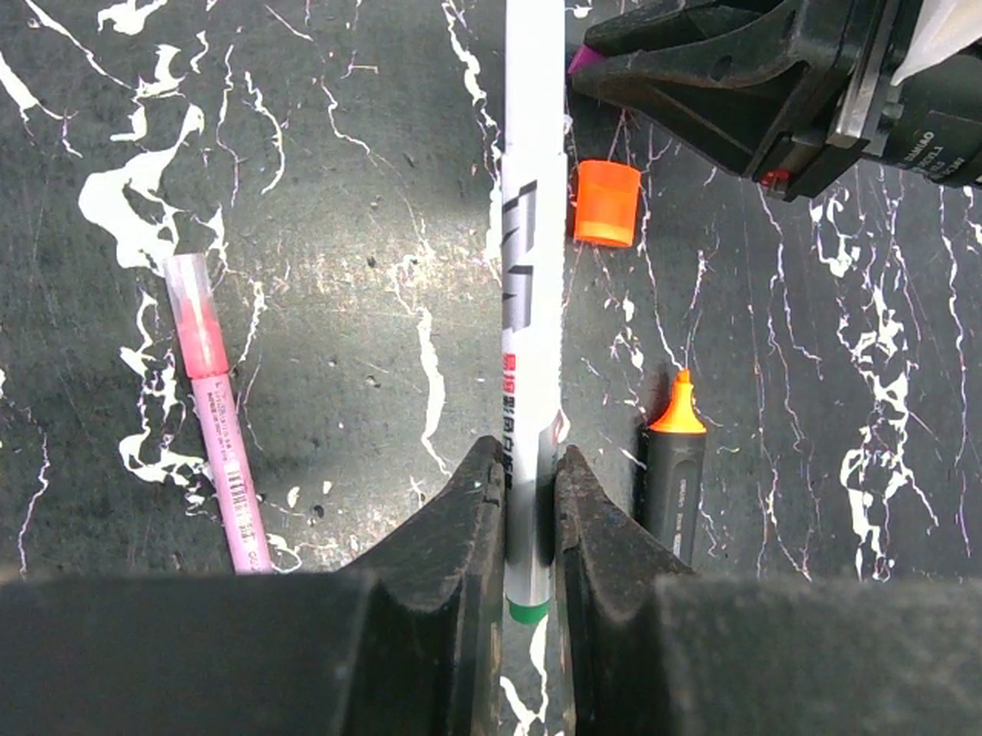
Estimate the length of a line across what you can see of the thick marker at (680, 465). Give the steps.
True size ≈ 2.4 cm
Edge pixels: (648, 462), (701, 468)
Size in pixels = √((701 - 648)² + (468 - 462)²) = 53 px
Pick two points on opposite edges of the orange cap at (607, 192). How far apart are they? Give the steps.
True size ≈ 3.2 cm
Edge pixels: (601, 244), (611, 163)
Size in pixels = √((611 - 601)² + (244 - 163)²) = 82 px
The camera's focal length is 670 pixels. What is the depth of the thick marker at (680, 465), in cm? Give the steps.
Depth = focal length × true size / size in pixels = 670 × 2.4 / 53 = 30.3 cm
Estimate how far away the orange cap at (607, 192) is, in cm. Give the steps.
Depth = focal length × true size / size in pixels = 670 × 3.2 / 82 = 26.1 cm
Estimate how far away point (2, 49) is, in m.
0.193
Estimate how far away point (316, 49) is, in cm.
23.0
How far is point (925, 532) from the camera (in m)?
0.382
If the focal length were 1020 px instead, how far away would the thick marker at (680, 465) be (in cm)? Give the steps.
Depth = focal length × true size / size in pixels = 1020 × 2.4 / 53 = 46.2 cm
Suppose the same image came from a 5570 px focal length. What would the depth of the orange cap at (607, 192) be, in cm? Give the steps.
Depth = focal length × true size / size in pixels = 5570 × 3.2 / 82 = 217.4 cm
